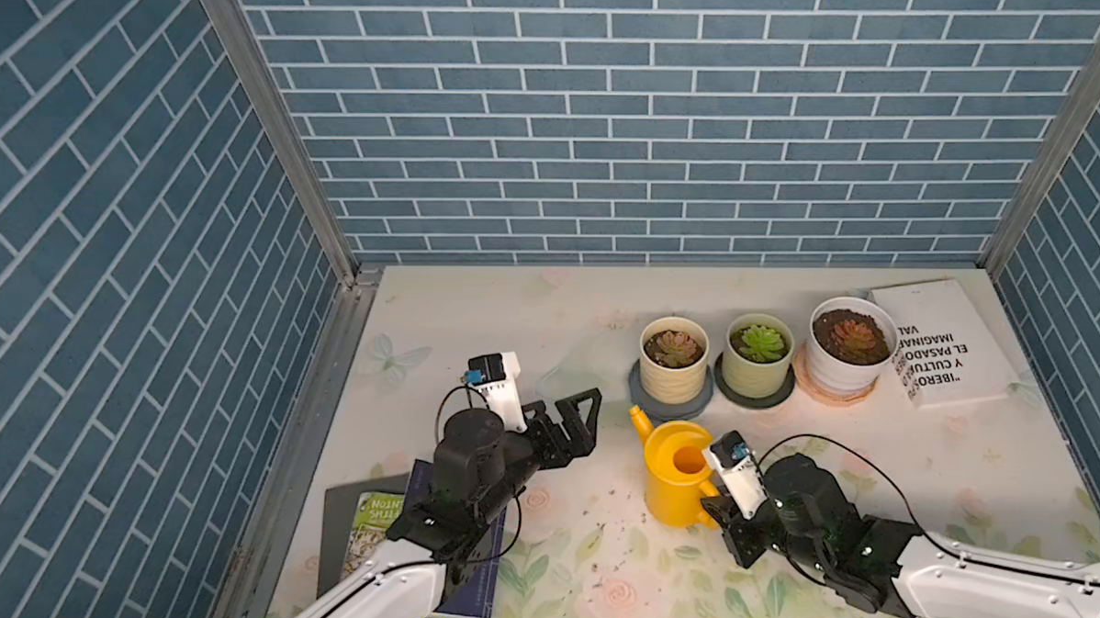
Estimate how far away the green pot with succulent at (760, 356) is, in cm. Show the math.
Edges: (760, 312), (760, 399)
Physical size: about 13.5 cm
Apparent size = 399 - 312 = 87 px
Focal length: about 680 px
Distance from the camera = focal length * physical size / apparent size = 680 * 13.5 / 87 = 105.5 cm
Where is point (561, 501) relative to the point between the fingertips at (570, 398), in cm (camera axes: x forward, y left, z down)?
11.1, 2.5, 15.6
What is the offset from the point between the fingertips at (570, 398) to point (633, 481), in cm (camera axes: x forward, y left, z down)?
12.5, -7.5, 13.1
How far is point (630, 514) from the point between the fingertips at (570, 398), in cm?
21.1
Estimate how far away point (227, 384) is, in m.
0.916
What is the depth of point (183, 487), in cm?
82.5
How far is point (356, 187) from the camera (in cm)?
113.8
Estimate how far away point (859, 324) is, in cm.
101.8
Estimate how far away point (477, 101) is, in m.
1.016
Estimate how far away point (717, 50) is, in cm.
95.6
